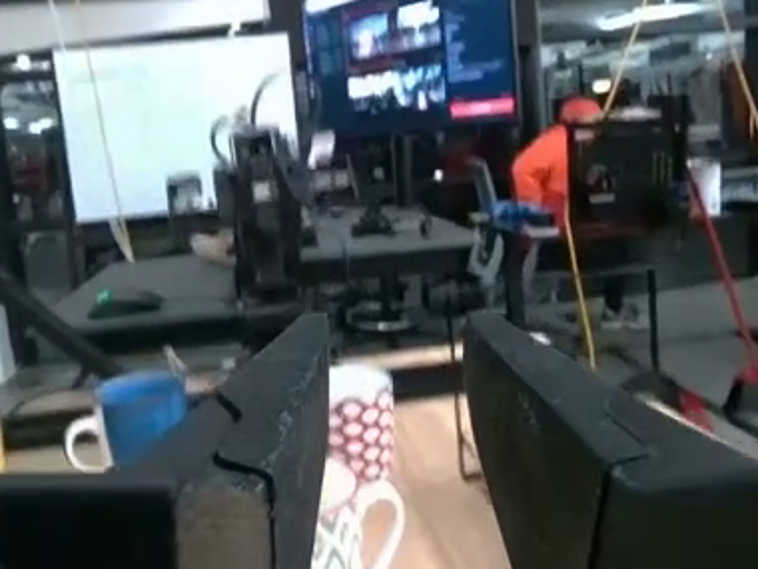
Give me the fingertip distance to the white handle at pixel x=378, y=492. 13.5 inches.
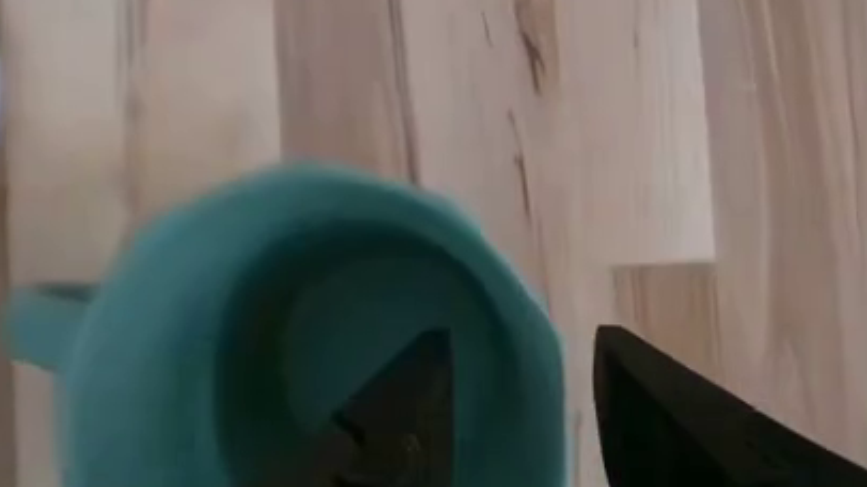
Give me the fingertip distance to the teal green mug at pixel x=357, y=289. 3.5 inches.
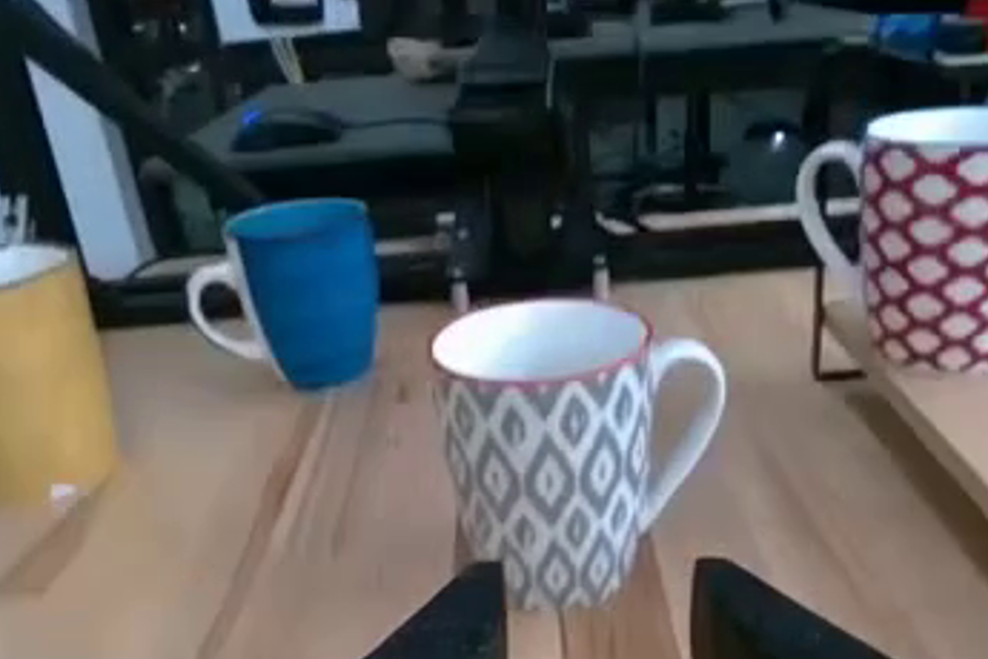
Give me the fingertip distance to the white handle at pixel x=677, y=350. 10.1 inches.
